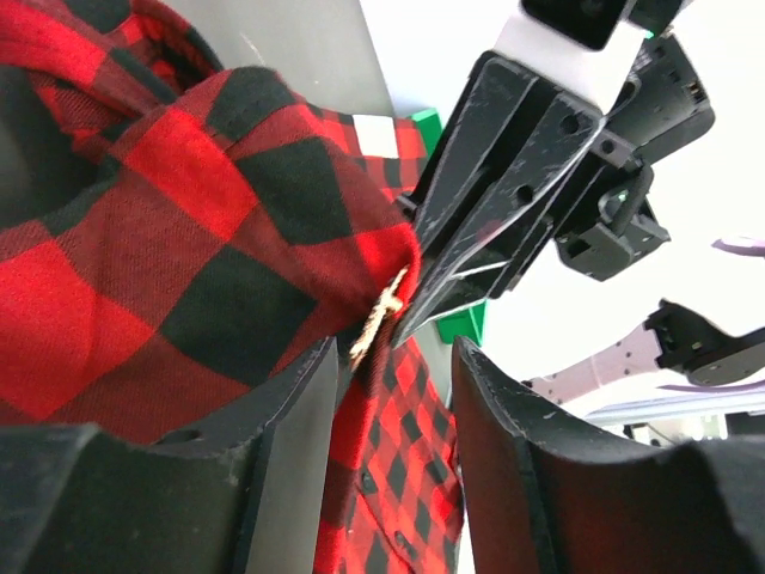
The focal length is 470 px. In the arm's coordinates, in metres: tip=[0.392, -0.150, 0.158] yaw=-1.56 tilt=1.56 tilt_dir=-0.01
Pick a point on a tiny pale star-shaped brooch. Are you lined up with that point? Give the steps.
Tiny pale star-shaped brooch: at (380, 313)
Going straight down, the gripper lands at: (215, 392)
Offset right in the image ≈ 0.006 m
Offset up in the image ≈ 0.019 m
Image right, in the arm's axes = (cos(yaw), sin(yaw)) = (cos(-1.56), sin(-1.56)) = (0.011, -1.000)
Image up, in the arm's axes = (-sin(yaw), cos(yaw)) = (1.000, 0.011)
Move = offset right × image right + offset up × image up = 0.006 × (0.011, -1.000) + 0.019 × (1.000, 0.011) = (0.019, -0.006) m
Target = tip + move = (0.392, -0.150) + (0.019, -0.006) = (0.411, -0.156) m
Length of the move = √(0.019² + (-0.006)²) = 0.01992 m
Lined up (within 0.02 m)? 0.01992 < 0.02, so yes
